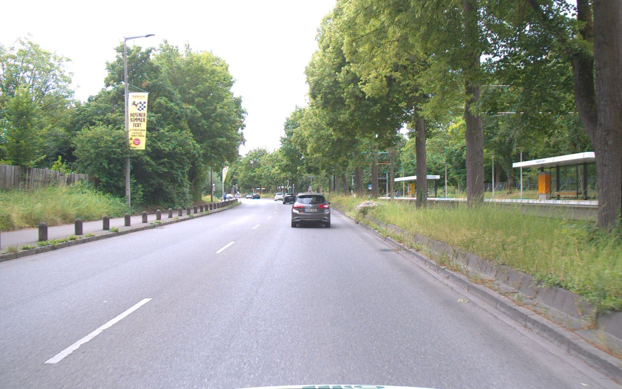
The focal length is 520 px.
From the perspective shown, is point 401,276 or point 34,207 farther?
point 34,207

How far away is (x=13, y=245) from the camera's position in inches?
598

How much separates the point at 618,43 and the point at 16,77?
38.0 m

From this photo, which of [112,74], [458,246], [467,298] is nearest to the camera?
[467,298]

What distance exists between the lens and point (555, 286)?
6566mm

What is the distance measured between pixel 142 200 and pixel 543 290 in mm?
38268

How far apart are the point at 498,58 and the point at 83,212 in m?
21.4

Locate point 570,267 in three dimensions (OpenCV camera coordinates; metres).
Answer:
(3.45, 0.99, 7.08)

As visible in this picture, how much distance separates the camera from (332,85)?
21.9 metres

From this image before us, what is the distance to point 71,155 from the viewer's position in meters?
39.4

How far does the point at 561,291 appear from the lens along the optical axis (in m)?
6.45

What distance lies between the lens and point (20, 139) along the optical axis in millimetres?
24944

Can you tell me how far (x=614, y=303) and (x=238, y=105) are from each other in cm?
5980

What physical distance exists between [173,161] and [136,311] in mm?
33621

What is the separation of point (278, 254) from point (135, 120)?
24332mm

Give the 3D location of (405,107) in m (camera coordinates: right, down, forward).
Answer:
(4.03, -3.59, 23.53)

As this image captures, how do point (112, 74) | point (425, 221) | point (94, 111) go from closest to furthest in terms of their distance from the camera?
point (425, 221), point (94, 111), point (112, 74)

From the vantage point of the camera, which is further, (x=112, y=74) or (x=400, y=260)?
(x=112, y=74)

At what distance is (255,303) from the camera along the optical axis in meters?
7.34

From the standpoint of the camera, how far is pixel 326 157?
4092cm

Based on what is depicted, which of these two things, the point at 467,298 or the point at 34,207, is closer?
the point at 467,298

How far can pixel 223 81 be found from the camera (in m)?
59.4

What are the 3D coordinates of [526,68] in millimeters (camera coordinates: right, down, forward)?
(4535, -2516, 11264)
